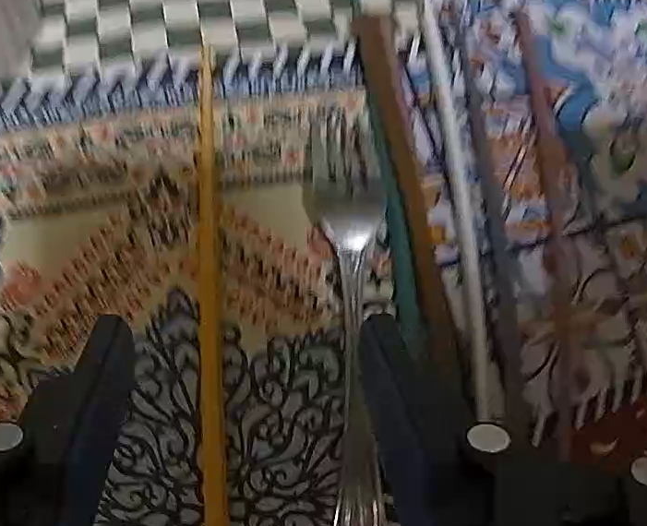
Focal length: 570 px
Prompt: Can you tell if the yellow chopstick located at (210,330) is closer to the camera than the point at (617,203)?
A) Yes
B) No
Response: A

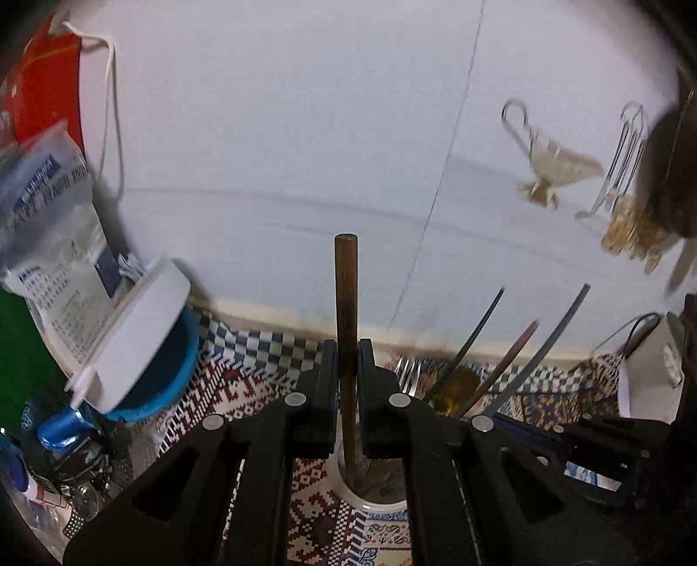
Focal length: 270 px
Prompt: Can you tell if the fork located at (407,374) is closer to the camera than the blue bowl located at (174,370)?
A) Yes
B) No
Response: B

